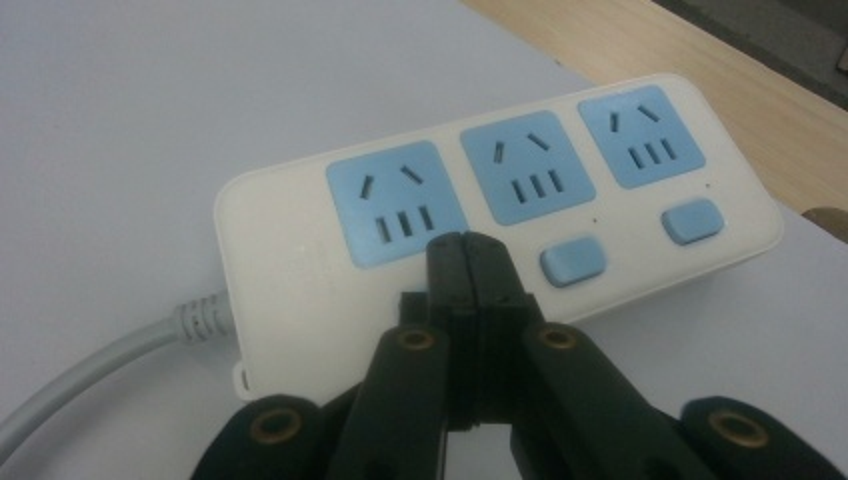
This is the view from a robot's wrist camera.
Operator: the depth at the light-blue button at (573,261)? Roughly is fine.
Robot: 0.12 metres or so.
Operator: What's the actual width across the light-blue button at (573,261)? Roughly is fine.
Robot: Maybe 0.01 metres.
Operator: How far is the light-blue button at (573,261) from the power strip at (599,175)? Roughly is fine.
Robot: They're about 0.03 metres apart.
